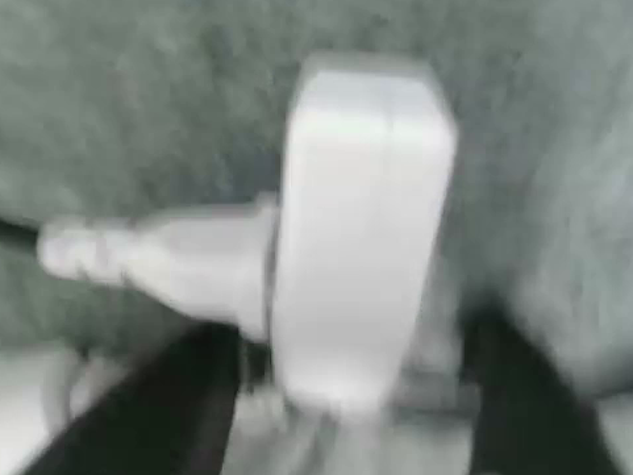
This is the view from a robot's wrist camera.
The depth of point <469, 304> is 11.9 cm.
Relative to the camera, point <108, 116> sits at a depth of 10.0 cm.
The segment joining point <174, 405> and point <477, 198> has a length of 6.4 cm.
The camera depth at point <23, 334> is 12.3 cm.
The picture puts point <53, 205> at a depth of 10.9 cm.
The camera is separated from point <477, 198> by 10.9 cm.
